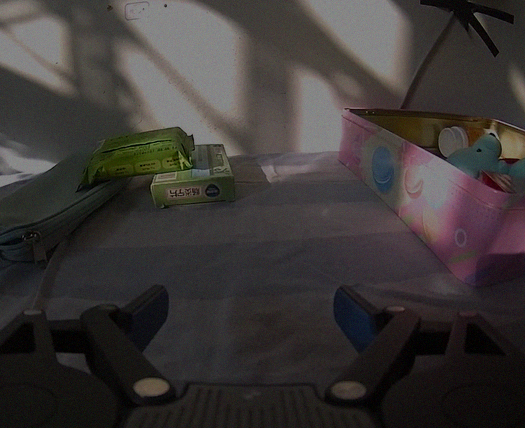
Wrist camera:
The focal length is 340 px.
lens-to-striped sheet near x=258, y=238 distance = 10.5 in
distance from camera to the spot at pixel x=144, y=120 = 17.4 in
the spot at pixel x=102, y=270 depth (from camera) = 8.8 in
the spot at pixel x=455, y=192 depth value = 8.3 in
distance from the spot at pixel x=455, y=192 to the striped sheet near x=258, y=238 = 6.1 in
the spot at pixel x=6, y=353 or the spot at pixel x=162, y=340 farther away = the spot at pixel x=162, y=340
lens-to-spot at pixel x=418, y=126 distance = 18.5 in
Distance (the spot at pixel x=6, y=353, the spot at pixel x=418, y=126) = 21.2 in
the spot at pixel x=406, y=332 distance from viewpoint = 3.2 in
